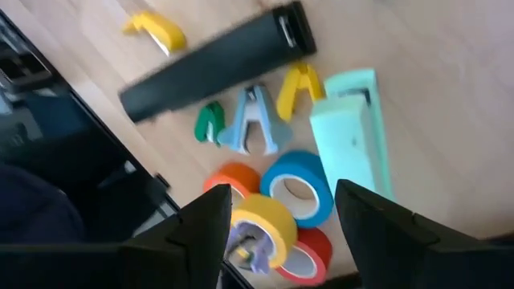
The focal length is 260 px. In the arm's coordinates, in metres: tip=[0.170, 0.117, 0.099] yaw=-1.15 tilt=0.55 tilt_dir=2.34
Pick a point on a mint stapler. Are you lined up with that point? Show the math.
Mint stapler: pixel (352, 132)
Going straight down, the gripper lands at: (320, 141)
Offset right in the picture ≈ 0.015 m
Offset up in the picture ≈ 0.010 m
Picture right, in the arm's axes = (cos(yaw), sin(yaw)) = (cos(-1.15), sin(-1.15)) = (0.408, -0.913)
Picture up, in the arm's axes = (-sin(yaw), cos(yaw)) = (0.913, 0.408)
Move = offset right * picture right + offset up * picture up = 0.015 * (0.408, -0.913) + 0.010 * (0.913, 0.408) = (0.015, -0.010) m
Target = tip + move = (0.170, 0.117) + (0.015, -0.010) = (0.185, 0.107) m
Distance to move = sqrt(0.015^2 + (-0.010)^2) = 0.018 m
Lined up (within 0.02 m)? 0.018 < 0.02, so yes
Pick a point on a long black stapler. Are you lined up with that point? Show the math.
Long black stapler: pixel (214, 59)
Going straight down, the gripper lands at: (320, 141)
Offset right in the picture ≈ -0.075 m
Offset up in the picture ≈ 0.035 m
Picture right, in the arm's axes = (cos(yaw), sin(yaw)) = (cos(-1.15), sin(-1.15)) = (0.408, -0.913)
Picture up, in the arm's axes = (-sin(yaw), cos(yaw)) = (0.913, 0.408)
Move = offset right * picture right + offset up * picture up = -0.075 * (0.408, -0.913) + 0.035 * (0.913, 0.408) = (0.001, 0.083) m
Target = tip + move = (0.170, 0.117) + (0.001, 0.083) = (0.171, 0.200) m
Distance to move = sqrt(0.001^2 + 0.083^2) = 0.083 m
Lined up (within 0.02 m)? 0.083 >= 0.02, so no
